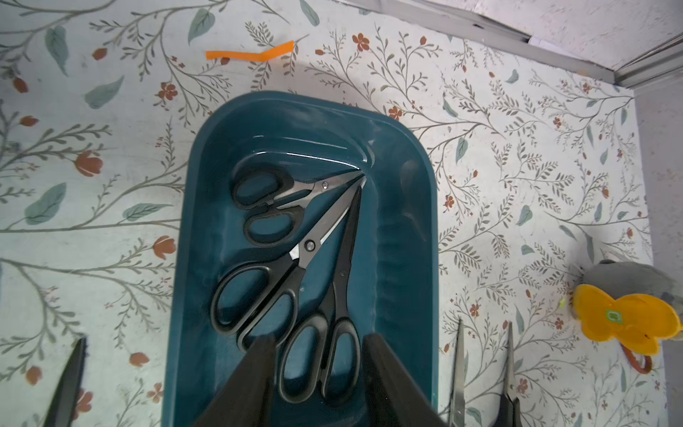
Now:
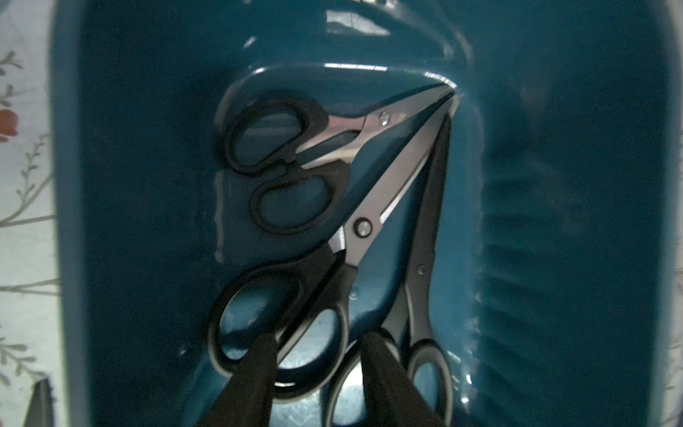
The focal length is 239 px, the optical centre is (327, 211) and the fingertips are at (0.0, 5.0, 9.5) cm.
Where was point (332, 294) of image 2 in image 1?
[289, 285]
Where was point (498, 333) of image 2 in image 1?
[386, 314]
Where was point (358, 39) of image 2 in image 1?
[313, 142]
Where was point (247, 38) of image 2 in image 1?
[253, 136]
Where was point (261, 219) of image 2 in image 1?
[249, 235]
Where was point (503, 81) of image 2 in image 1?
[385, 172]
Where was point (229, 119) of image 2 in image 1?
[237, 176]
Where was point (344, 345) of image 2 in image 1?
[294, 319]
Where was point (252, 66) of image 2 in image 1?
[254, 150]
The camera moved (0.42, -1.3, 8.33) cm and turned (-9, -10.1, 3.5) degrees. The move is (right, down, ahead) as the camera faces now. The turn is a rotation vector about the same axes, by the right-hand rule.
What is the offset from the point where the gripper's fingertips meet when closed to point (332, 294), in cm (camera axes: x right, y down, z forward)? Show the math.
Same point in image 1: (289, 285)
Lens distortion: small
Corrected for the turn = (289, 285) rotated by (9, 10.1, -3.5) degrees = (335, 246)
Shift in y = 246 - 294 = -48 px
Pixels from centre = 246 - 211 = 35 px
Depth = (focal length * move down - pixels from centre * move ahead) / shift = (239 * (-1.3) - 35 * 8.33) / (-48) = (-310.7 - 291.55) / (-48) = -602.25 / (-48) = 12.5 cm
Right of the camera ~ 0.3 cm
Down from the camera ~ 4.1 cm
From the fingertips = (right, down, depth) - fingertips = (0.3, 4.1, 12.5) - (0.0, 5.0, 9.5) = (0.3, -0.9, 3.0) cm
If I closed now, would that point be between the fingertips? no
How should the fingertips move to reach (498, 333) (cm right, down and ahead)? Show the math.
Same point in image 1: (386, 314)
Lens distortion: small
Corrected for the turn = (386, 314) rotated by (9, 10.1, -3.5) degrees = (434, 272)
Shift in x = 434 - 498 = -64 px
Pixels from centre = 434 - 327 = 107 px
Depth = (focal length * move right - pixels from centre * move ahead) / shift = (239 * 0.42 - 107 * 8.33) / (-64) = (100.38 - 891.31) / (-64) = -790.93 / (-64) = 12.4 cm
Right of the camera ~ 9.0 cm
Down from the camera ~ 5.9 cm
From the fingertips = (right, down, depth) - fingertips = (9.0, 5.9, 12.4) - (0.0, 5.0, 9.5) = (9.0, 0.9, 2.9) cm
If I closed now, would that point be between the fingertips? no
